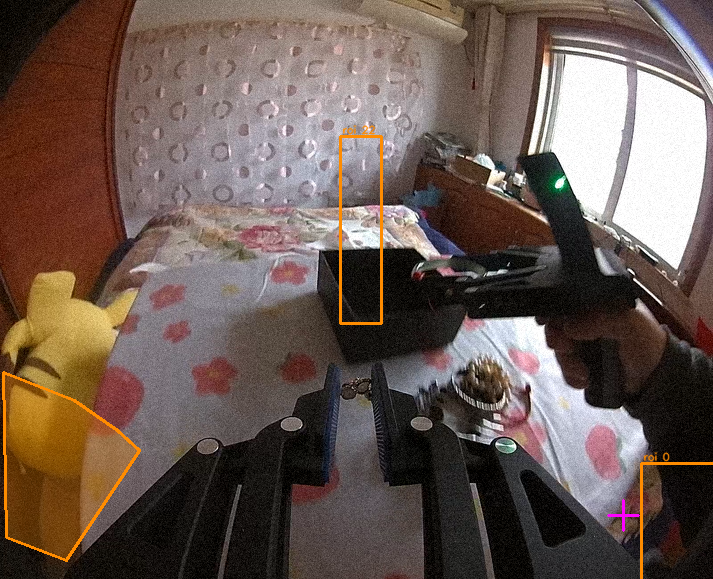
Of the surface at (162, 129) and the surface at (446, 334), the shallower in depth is the surface at (446, 334).
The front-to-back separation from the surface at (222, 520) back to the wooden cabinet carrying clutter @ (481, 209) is 1.6m.
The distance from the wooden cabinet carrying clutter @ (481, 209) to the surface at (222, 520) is 1.9m.
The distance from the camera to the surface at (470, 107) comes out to 1.8m.
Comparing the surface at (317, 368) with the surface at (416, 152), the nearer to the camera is the surface at (317, 368).
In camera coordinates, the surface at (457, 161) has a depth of 1.7m.
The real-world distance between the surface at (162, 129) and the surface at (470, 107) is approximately 2.4m.
